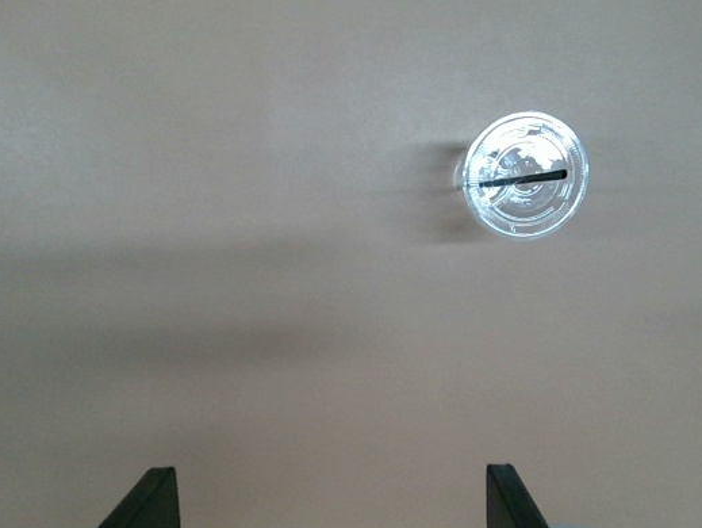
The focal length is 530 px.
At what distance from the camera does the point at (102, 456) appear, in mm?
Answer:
593 mm
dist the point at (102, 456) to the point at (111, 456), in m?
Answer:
0.011 m
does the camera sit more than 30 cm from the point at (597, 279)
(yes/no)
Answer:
yes
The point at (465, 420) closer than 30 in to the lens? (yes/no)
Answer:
yes
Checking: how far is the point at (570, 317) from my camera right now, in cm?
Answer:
56.1 cm
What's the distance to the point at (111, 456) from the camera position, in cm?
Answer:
59.3 cm
